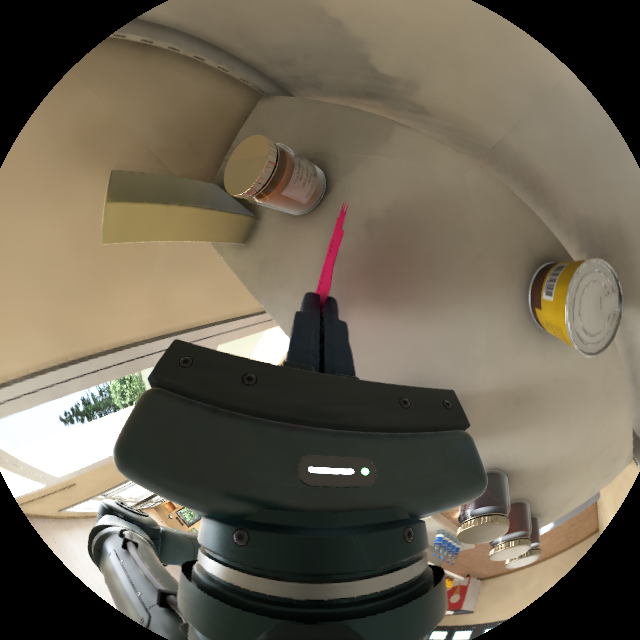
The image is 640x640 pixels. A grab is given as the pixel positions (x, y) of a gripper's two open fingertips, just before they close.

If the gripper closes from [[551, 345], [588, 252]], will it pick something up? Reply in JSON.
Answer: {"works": true}

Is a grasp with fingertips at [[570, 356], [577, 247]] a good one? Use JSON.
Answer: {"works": true}

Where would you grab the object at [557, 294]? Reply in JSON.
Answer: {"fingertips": [[566, 355], [580, 247]]}

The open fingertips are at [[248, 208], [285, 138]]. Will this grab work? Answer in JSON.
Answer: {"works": true}

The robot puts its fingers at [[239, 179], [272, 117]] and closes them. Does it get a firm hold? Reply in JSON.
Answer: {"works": false, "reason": "slips"}

